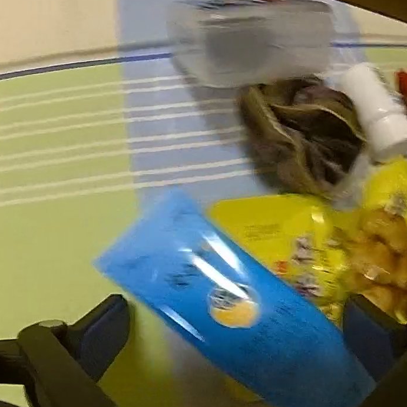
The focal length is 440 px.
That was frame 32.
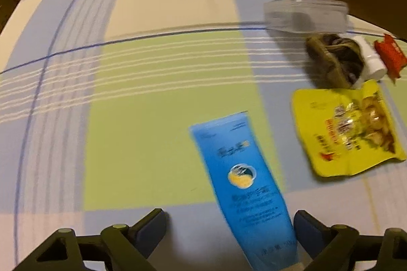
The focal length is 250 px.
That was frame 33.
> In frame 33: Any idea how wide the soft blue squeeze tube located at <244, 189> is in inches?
It measures about 1.6 inches.
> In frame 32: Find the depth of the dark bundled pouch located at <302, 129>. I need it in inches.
6.7 inches, roughly.
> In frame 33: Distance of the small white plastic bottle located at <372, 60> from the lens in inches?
Looks like 8.3 inches.
